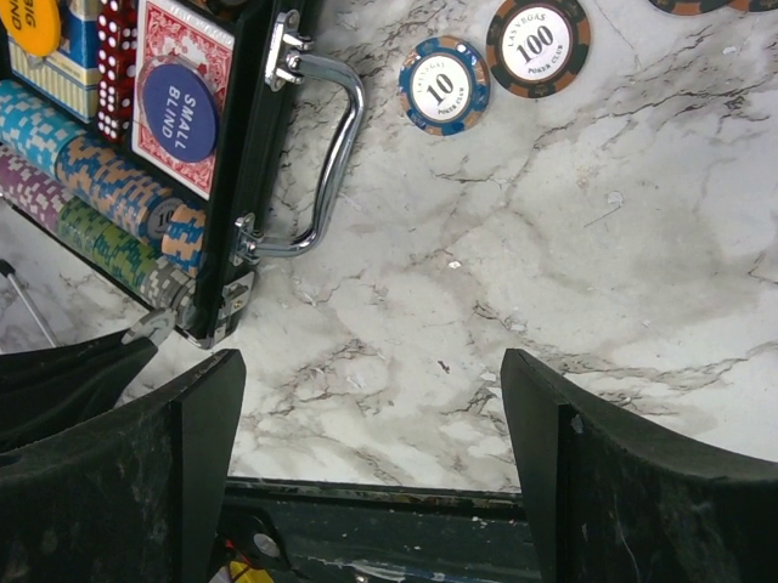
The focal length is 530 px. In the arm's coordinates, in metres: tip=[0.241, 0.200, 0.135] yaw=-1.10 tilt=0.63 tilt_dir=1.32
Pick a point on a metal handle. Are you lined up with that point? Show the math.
Metal handle: pixel (292, 66)
Going straight down, the gripper lands at: (510, 228)
Offset right in the image ≈ -0.091 m
Offset up in the image ≈ 0.071 m
Image right, in the arm's axes = (cos(yaw), sin(yaw)) = (cos(-1.10), sin(-1.10)) = (0.454, -0.891)
Image up, in the arm's axes = (-sin(yaw), cos(yaw)) = (0.891, 0.454)
Move = offset right × image right + offset up × image up = -0.091 × (0.454, -0.891) + 0.071 × (0.891, 0.454) = (0.022, 0.113) m
Goal = tip + move = (0.241, 0.200) + (0.022, 0.113) = (0.263, 0.313) m
Length of the move = √(0.022² + 0.113²) = 0.115 m
Lined up (within 0.02 m)? 0.115 ≥ 0.02, so no
